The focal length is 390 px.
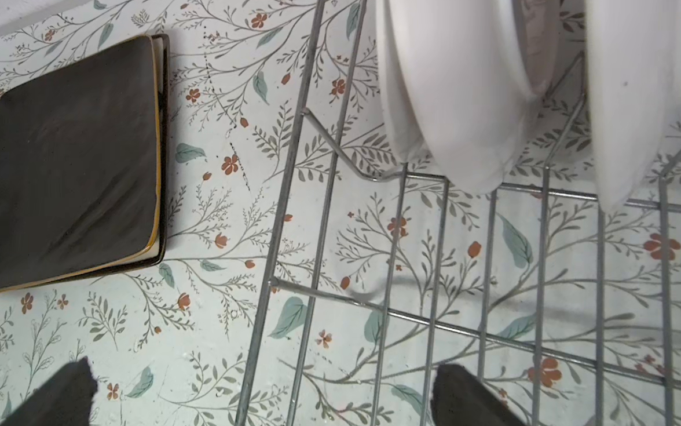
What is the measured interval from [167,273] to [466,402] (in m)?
0.276

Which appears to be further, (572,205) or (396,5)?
(572,205)

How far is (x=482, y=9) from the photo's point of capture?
5.81 inches

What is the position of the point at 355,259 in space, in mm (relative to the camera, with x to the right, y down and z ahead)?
(8, 29, 285)

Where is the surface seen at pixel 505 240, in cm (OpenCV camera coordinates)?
(9.9, 1.4, 27.0)

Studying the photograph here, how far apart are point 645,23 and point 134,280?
0.341m

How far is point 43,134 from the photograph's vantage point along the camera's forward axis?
337 millimetres

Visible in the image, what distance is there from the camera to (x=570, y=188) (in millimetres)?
269

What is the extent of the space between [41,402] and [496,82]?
176 millimetres

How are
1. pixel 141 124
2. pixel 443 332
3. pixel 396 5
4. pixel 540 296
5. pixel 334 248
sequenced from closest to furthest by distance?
pixel 396 5, pixel 540 296, pixel 443 332, pixel 334 248, pixel 141 124

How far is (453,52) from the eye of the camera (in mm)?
145

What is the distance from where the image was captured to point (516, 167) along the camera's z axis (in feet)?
0.907

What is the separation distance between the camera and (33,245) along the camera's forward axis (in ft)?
1.013

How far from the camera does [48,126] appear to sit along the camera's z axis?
338 mm

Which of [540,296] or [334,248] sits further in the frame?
[334,248]

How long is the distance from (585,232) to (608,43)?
0.538ft

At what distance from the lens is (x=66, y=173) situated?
32.2cm

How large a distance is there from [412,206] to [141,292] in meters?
0.227

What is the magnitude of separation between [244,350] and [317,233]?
0.095m

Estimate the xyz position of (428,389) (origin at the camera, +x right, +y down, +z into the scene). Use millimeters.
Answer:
(45, 90, 242)

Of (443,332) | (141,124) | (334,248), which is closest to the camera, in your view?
(443,332)

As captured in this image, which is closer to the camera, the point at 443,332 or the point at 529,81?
the point at 529,81

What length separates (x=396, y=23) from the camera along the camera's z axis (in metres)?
0.132
